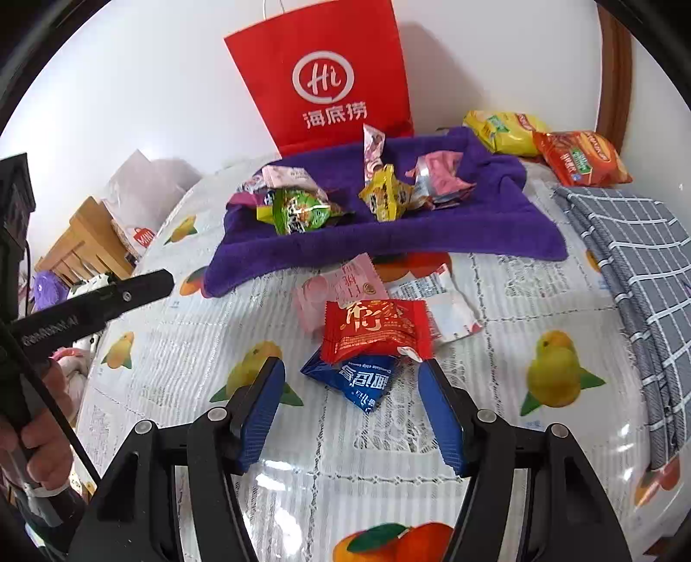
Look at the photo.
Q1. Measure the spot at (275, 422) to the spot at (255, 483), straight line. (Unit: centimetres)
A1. Roughly 5.3 cm

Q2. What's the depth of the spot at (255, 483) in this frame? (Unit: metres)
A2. Roughly 0.150 m

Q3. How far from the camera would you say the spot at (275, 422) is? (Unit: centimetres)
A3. Roughly 17.8 cm

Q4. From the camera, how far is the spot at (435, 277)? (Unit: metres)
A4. Roughly 0.215 m

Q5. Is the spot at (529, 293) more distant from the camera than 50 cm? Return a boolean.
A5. False

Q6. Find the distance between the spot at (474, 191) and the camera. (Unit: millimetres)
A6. Roughly 285 mm

